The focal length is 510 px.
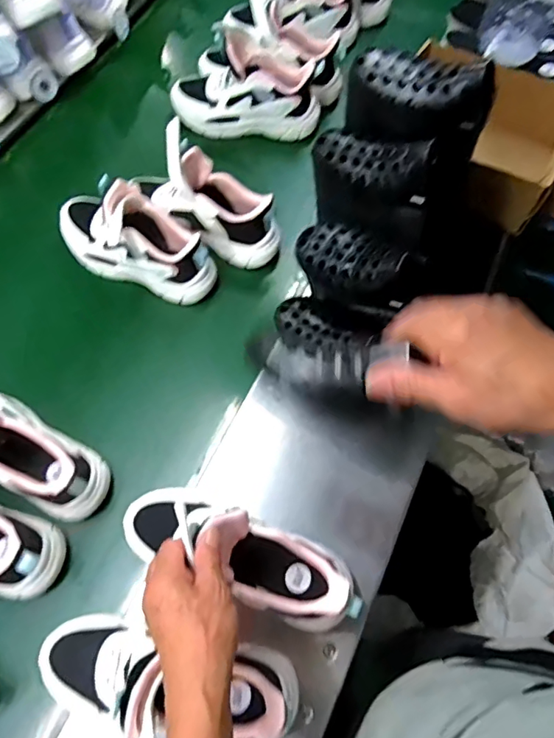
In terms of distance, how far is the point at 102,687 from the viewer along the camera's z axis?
473 millimetres

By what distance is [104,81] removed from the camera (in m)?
0.923

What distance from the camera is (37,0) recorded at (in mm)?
744

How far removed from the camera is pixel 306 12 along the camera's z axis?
0.903 m

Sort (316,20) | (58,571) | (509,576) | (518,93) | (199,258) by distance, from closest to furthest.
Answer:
(58,571) < (199,258) < (518,93) < (316,20) < (509,576)

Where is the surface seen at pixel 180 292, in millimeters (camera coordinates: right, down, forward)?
(-135, -107, 719)

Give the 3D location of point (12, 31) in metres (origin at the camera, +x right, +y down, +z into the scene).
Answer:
(-0.380, -0.486, 0.737)

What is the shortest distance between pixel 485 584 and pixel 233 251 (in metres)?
0.848

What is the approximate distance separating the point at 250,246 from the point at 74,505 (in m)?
0.415

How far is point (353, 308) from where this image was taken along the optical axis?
562mm

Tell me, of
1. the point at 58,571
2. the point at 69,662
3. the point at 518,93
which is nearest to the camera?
the point at 69,662

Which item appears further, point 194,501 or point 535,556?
point 535,556

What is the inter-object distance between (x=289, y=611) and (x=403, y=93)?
528mm

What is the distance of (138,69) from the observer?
94.5 cm

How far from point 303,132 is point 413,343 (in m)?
0.647

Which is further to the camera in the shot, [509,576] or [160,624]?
[509,576]

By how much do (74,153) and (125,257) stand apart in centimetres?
30.4

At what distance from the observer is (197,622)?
0.377 m

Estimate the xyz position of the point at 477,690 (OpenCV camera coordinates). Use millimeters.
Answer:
(148, 237, 378)

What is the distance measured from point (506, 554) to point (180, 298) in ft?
2.994

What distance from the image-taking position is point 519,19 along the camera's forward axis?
805 mm

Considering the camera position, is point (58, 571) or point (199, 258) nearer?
point (58, 571)

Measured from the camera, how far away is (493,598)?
1034mm
